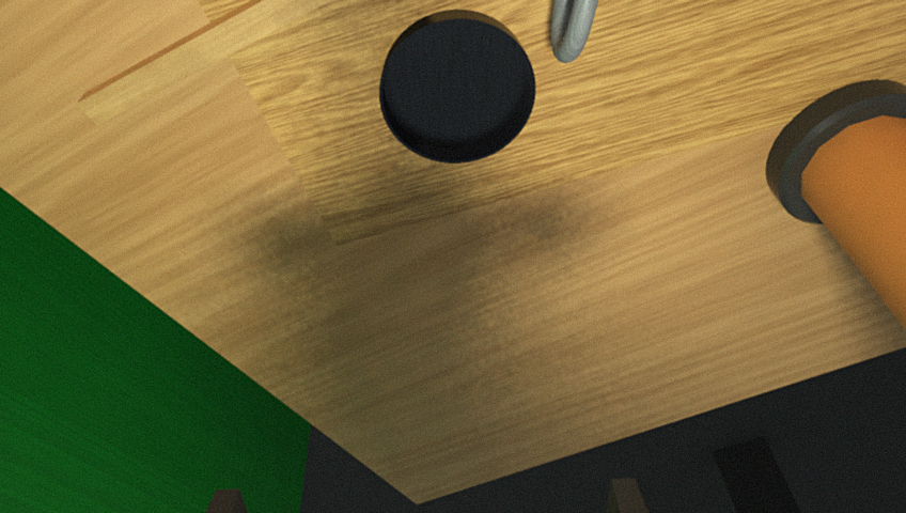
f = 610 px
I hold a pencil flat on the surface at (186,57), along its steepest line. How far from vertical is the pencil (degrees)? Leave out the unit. 90
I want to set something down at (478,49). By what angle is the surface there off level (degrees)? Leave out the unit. 0
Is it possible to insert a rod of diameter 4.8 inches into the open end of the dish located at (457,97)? No
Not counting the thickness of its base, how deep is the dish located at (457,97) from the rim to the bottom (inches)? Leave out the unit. 0.4
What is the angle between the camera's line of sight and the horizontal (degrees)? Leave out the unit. 48
